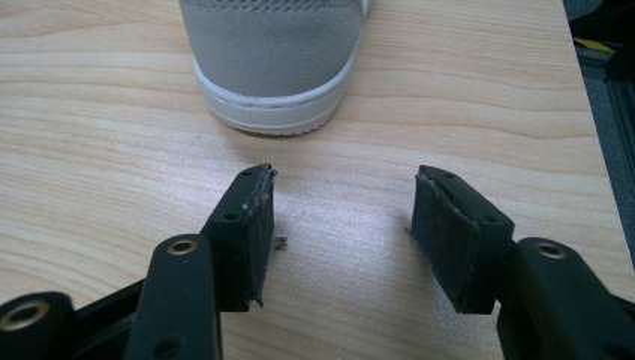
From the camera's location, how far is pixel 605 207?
112 millimetres

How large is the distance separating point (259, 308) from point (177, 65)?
11.3 cm

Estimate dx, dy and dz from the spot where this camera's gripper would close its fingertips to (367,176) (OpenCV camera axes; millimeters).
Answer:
(10, -8, 6)

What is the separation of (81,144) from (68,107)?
2.3 centimetres

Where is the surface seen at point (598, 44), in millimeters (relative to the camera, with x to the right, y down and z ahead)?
(844, -406, 971)

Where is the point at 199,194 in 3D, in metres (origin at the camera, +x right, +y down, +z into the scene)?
(-0.041, 0.005, 0.114)

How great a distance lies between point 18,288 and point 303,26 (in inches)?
4.55

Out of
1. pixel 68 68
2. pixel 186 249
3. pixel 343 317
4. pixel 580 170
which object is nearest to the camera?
pixel 186 249

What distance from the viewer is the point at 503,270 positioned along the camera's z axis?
6.7cm

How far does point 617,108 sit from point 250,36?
115.2cm

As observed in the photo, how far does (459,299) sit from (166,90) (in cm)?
13.4

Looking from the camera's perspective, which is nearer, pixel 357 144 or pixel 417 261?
pixel 417 261

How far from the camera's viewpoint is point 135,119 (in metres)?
0.131

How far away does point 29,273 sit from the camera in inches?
3.95

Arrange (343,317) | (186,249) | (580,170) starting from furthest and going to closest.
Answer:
1. (580,170)
2. (343,317)
3. (186,249)

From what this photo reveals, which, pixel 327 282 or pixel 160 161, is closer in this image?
pixel 327 282

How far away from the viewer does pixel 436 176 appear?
8.7 cm

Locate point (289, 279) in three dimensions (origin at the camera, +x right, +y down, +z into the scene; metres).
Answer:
(-0.008, 0.031, 0.100)

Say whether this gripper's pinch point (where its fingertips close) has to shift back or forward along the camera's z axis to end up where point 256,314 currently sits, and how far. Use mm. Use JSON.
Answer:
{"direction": "back", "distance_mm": 17}

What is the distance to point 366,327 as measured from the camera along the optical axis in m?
0.093

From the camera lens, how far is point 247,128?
11.9 cm

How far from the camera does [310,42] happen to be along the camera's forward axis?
9.6cm

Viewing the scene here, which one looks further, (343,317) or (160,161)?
(160,161)

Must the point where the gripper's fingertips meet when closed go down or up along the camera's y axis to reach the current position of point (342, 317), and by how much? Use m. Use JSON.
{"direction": "down", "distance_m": 0.034}

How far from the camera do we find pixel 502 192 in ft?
0.378

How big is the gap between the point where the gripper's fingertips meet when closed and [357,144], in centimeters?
2.5
